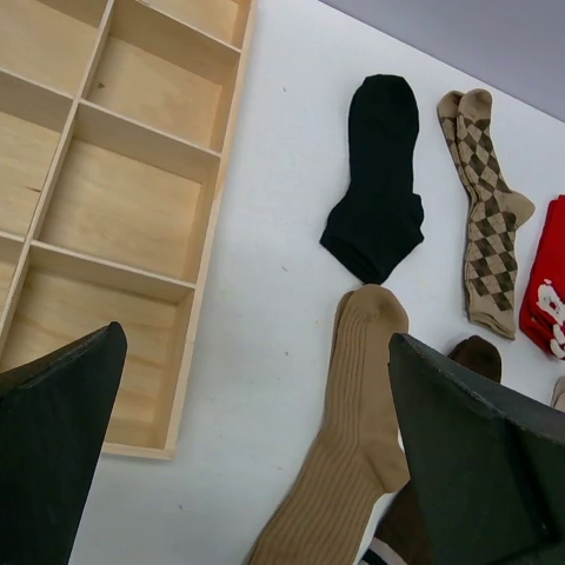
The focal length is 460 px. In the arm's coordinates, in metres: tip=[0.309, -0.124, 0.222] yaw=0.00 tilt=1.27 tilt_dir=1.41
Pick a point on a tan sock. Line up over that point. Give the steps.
Tan sock: at (354, 464)
Going straight down, the gripper lands at: (125, 399)
Gap right in the picture ~ 0.191 m
Gap up in the picture ~ -0.041 m
Picture right, in the arm's axes = (cos(yaw), sin(yaw)) = (cos(0.00), sin(0.00)) = (1.000, 0.000)
Picture up, in the arm's axes = (-sin(yaw), cos(yaw)) = (0.000, 1.000)
Move = gap right * picture right + gap up * picture up = 0.191 * (1.000, 0.000) + (-0.041) * (0.000, 1.000) = (0.191, -0.041) m
Target = tip + move = (0.309, -0.124) + (0.191, -0.041) = (0.500, -0.165) m
Length of the move = sqrt(0.191**2 + (-0.041)**2) = 0.195 m
Lined up to begin with (within 0.02 m)? 0.195 >= 0.02, so no
